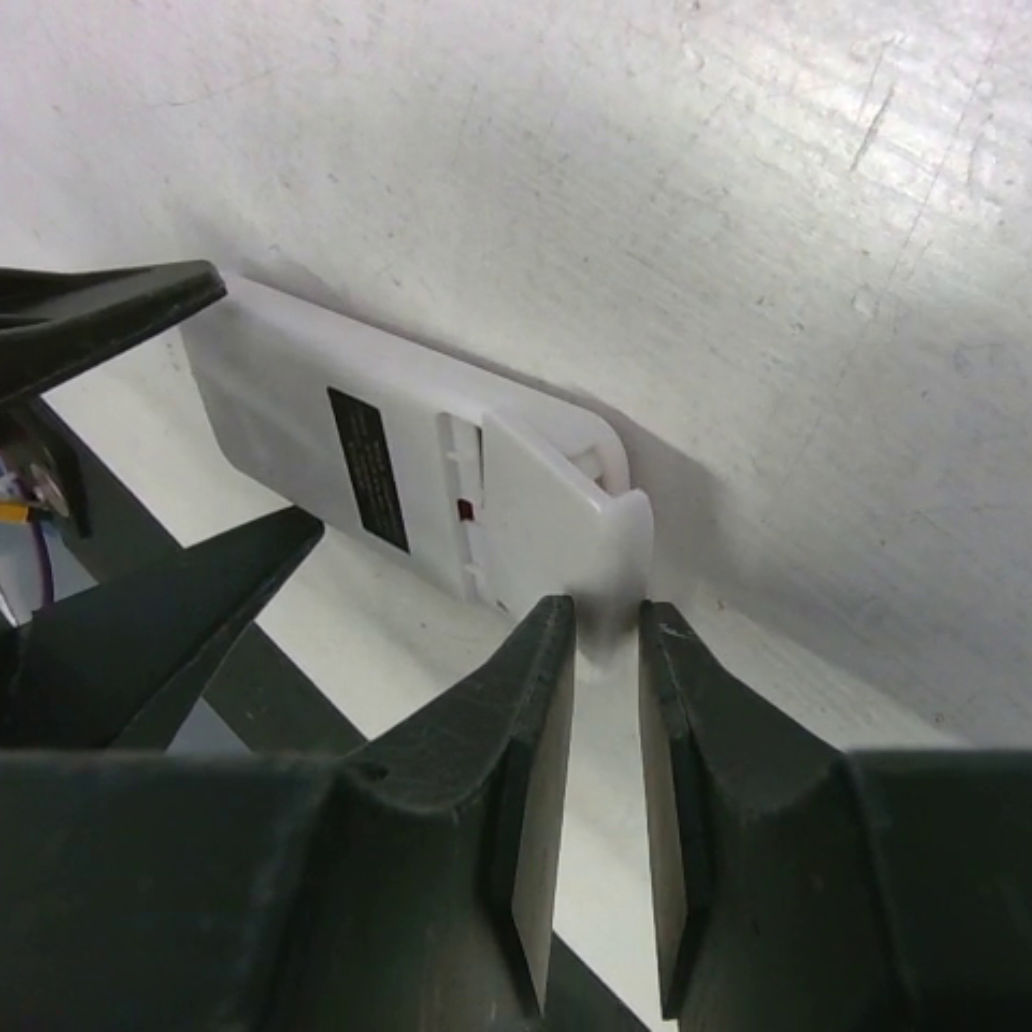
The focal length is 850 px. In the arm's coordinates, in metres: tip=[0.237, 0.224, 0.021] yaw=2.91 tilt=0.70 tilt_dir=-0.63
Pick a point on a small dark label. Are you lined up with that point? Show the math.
Small dark label: at (357, 420)
Spot straight below the gripper: (602, 619)
Gap right in the picture ≈ -0.065 m
Gap up in the picture ≈ 0.017 m
Picture right, in the arm's axes = (cos(yaw), sin(yaw)) = (cos(2.91), sin(2.91)) = (-0.973, 0.230)
Picture up, in the arm's axes = (-sin(yaw), cos(yaw)) = (-0.230, -0.973)
Move = gap right × picture right + gap up × picture up = -0.065 × (-0.973, 0.230) + 0.017 × (-0.230, -0.973) = (0.059, -0.031) m
New position = tip + move = (0.237, 0.224) + (0.059, -0.031) = (0.296, 0.193) m
Distance to move = √(0.059² + (-0.031)²) = 0.067 m
Lined up (within 0.02 m)? 0.067 ≥ 0.02, so no
